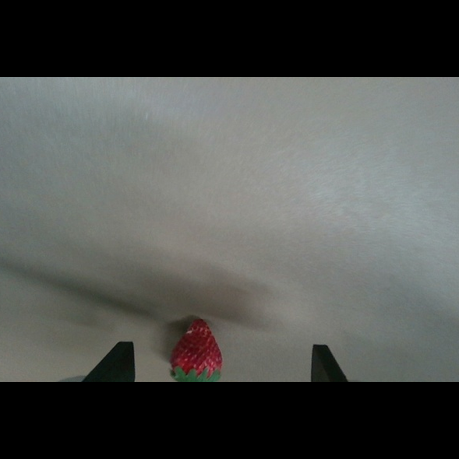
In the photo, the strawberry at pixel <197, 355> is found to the left of the gripper.
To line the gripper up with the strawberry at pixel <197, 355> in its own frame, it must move 4mm up.
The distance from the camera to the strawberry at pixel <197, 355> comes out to 162mm.
